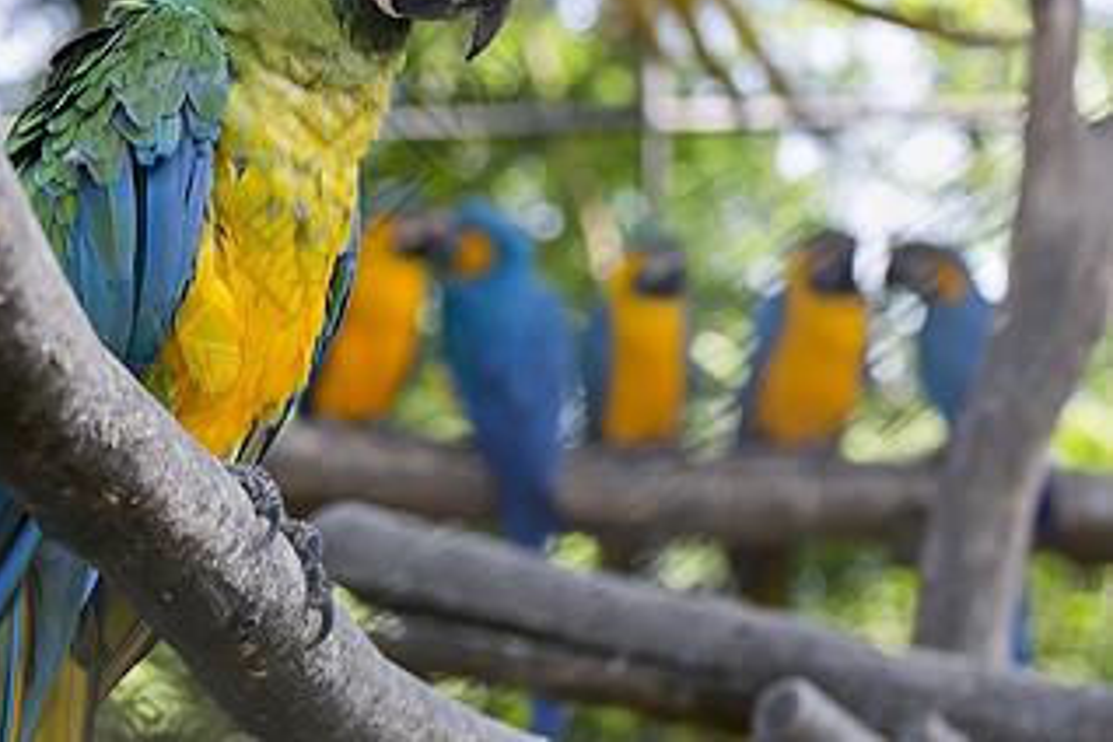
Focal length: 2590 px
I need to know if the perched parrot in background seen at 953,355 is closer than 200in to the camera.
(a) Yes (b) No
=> a
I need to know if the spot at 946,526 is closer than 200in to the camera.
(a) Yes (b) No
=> a
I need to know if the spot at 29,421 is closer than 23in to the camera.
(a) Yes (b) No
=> b
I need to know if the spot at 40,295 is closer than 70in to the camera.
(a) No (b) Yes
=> b
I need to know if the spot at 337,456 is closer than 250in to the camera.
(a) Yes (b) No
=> a
